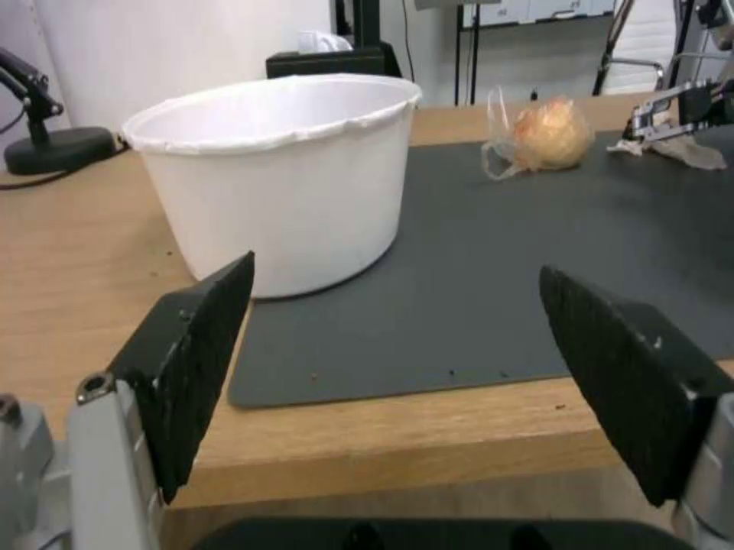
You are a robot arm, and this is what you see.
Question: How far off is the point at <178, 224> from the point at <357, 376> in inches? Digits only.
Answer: 5.9

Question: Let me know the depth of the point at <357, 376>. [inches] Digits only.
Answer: 8.2

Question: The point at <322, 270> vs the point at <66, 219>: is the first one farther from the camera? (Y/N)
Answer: N

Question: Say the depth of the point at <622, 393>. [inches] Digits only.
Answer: 3.4

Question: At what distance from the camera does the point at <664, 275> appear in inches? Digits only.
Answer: 10.6

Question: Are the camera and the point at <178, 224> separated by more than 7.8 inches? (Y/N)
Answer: Y

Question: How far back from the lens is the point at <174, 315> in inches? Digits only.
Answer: 3.4

